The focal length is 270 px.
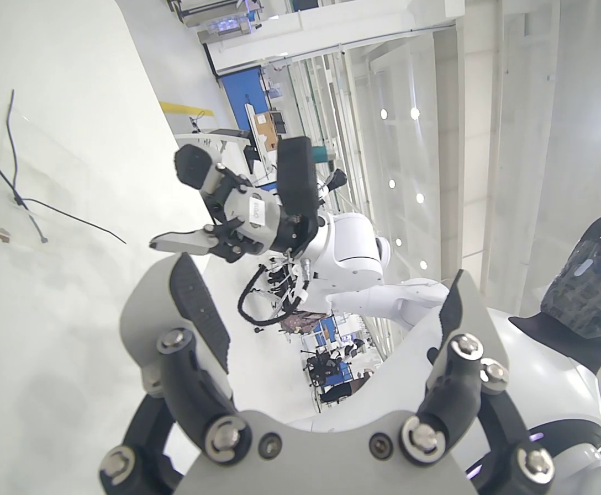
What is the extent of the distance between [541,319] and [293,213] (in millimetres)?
491

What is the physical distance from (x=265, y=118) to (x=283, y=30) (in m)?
2.760

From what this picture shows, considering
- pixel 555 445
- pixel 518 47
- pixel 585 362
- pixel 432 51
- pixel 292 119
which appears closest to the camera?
pixel 555 445

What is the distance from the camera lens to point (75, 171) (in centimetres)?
34.5

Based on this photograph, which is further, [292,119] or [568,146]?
[292,119]

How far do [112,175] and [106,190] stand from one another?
1.45 inches

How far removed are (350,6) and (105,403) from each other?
5020mm

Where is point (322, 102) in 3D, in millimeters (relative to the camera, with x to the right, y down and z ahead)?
(438, -2927, 5404)

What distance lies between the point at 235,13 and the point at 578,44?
14.356ft

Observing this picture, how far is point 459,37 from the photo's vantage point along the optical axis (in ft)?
9.712

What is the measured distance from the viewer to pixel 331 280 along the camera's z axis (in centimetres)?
35.5

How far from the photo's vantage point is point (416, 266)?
18.125 ft

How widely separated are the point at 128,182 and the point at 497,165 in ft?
13.638

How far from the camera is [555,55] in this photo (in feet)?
7.223

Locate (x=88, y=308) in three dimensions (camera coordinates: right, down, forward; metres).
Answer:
(-0.231, 0.067, 0.296)

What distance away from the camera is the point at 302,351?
482.6cm

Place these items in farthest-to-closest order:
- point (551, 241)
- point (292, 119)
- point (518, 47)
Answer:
point (292, 119) > point (551, 241) > point (518, 47)

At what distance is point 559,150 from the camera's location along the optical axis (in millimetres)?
2461

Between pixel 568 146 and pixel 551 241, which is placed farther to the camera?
pixel 551 241

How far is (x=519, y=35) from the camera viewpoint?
8.217ft

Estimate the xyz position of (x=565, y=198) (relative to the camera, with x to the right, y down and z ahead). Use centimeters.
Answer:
(289.0, -55.2, 252.3)

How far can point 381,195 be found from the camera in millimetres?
5881

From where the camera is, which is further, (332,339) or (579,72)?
(332,339)
